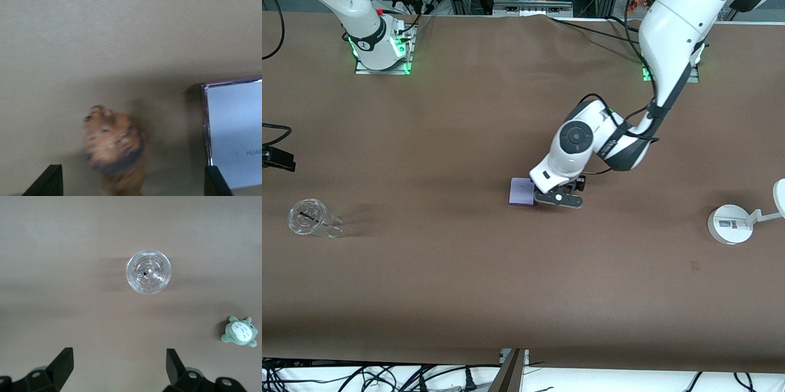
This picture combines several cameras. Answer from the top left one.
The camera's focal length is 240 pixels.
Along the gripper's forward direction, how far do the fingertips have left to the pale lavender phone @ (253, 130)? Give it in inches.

1.0 in

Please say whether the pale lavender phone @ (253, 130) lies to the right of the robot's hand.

Yes

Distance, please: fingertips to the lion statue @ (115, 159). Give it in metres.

0.041 m

